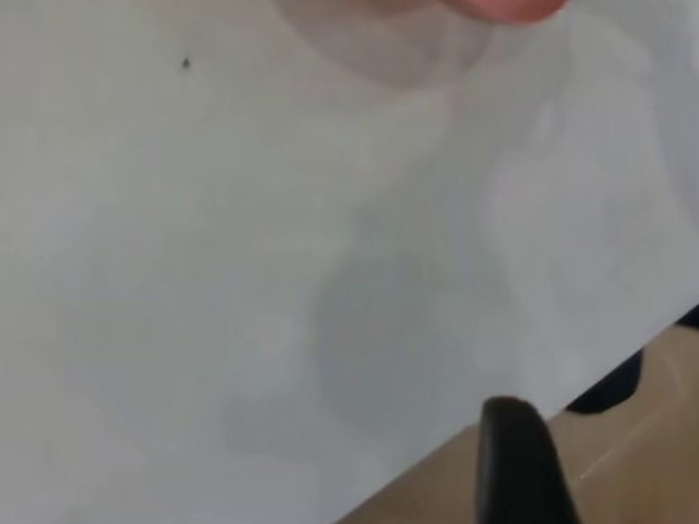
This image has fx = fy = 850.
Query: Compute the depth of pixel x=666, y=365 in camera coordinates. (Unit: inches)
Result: 59.9 in from the camera.
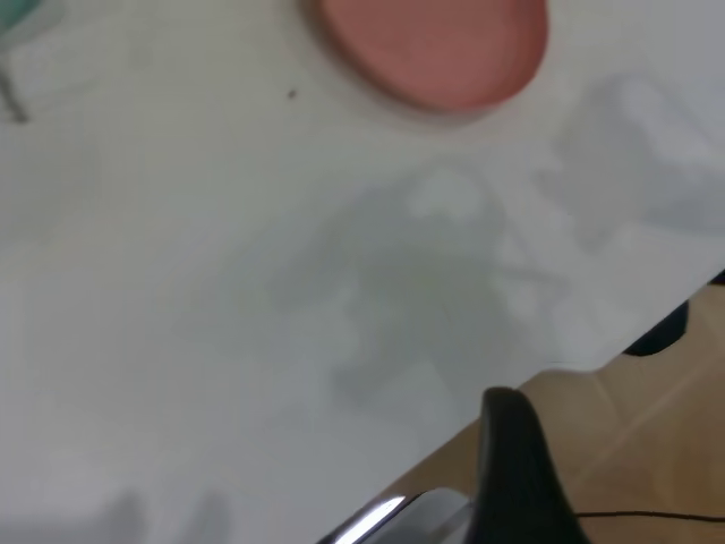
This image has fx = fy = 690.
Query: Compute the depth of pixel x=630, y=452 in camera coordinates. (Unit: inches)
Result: 50.1 in from the camera.
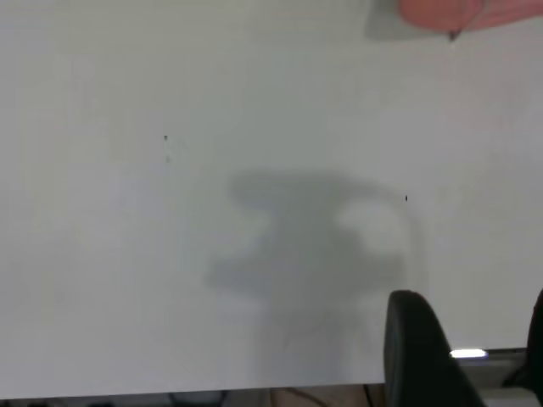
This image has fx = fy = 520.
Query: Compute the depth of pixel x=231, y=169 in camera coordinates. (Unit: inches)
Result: 17.7 in from the camera.
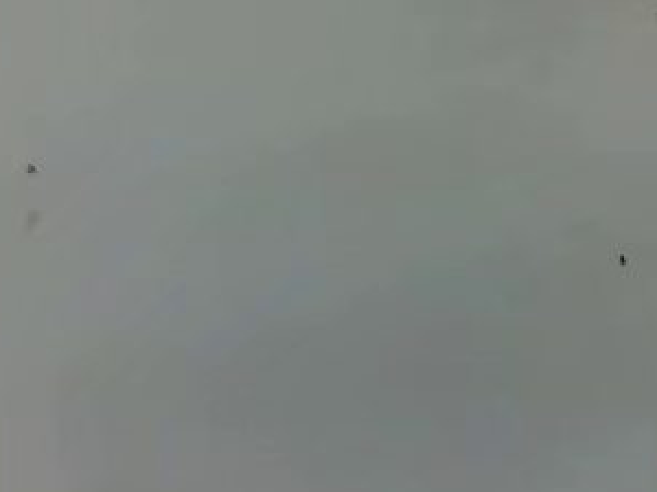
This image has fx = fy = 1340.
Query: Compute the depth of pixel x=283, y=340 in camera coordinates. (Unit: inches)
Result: 19.4 in from the camera.
